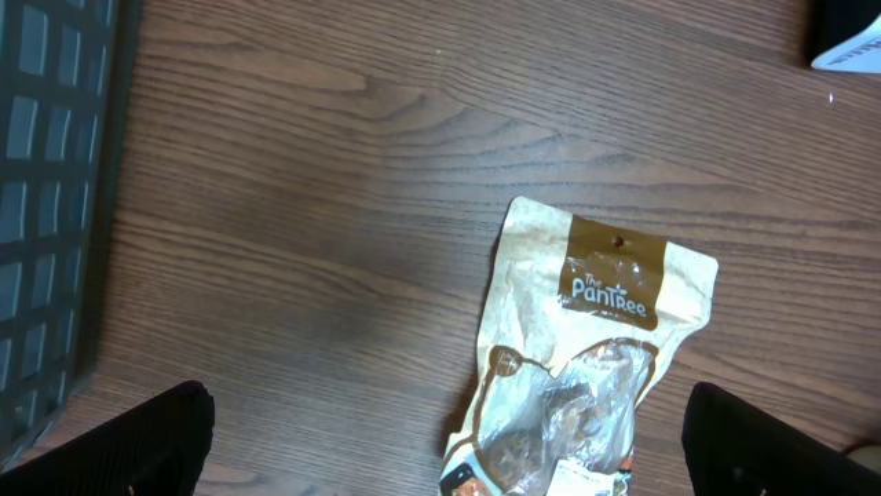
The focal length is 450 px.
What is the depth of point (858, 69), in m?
0.295
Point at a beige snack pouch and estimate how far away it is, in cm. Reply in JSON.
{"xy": [600, 295], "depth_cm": 28.9}
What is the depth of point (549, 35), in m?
0.290
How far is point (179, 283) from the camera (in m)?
0.296
